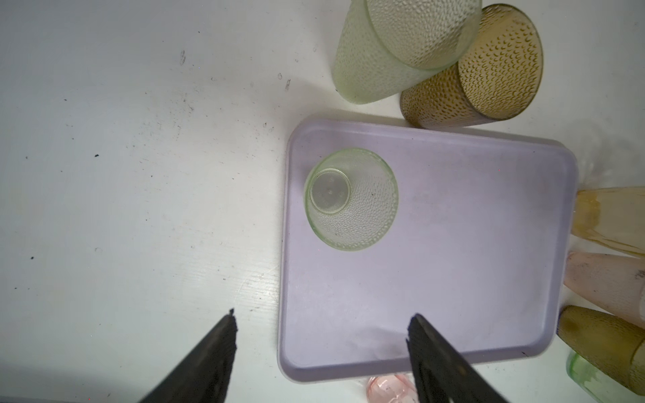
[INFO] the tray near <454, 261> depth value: 28.4 centimetres
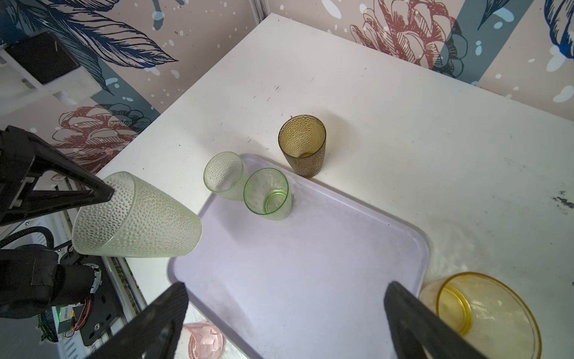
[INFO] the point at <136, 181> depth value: 21.5 centimetres
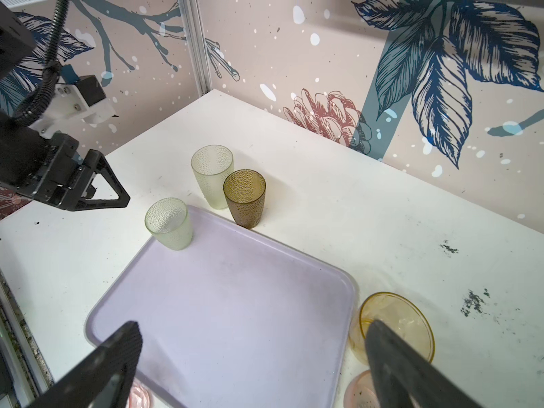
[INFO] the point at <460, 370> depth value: 34.8 centimetres
